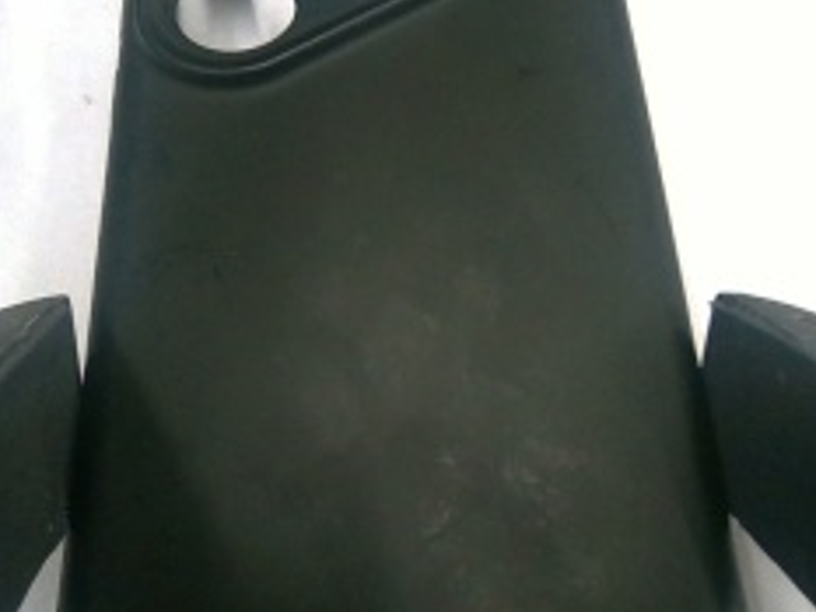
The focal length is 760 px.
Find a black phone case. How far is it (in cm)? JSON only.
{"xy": [400, 582], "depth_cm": 8.0}
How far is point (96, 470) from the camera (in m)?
0.09
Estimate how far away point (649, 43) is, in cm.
12.6
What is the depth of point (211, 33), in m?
0.11
